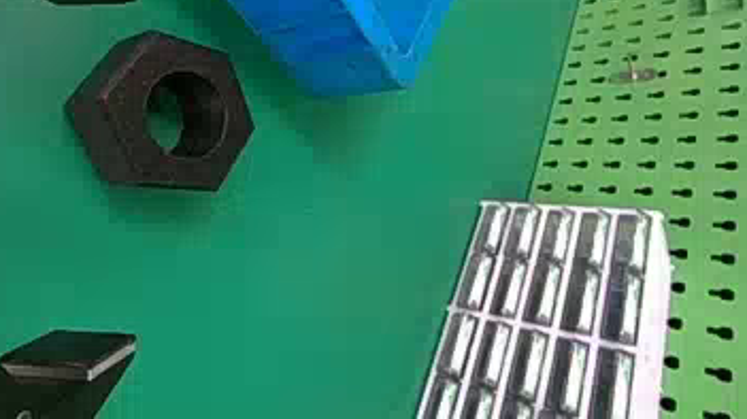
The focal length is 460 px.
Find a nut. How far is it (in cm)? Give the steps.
Location: (154, 62)
Endpoints: (154, 186), (165, 34)
Span in pixels = sqrt((165 - 154)^2 + (186 - 34)^2) = 152 px
Real span ≈ 8.4 cm
Distance from the camera = focal length * real span / span in pixels = 460 * 8.4 / 152 = 25.4 cm
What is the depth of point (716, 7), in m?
0.83
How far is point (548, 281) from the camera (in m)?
0.54
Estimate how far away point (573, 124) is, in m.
0.84
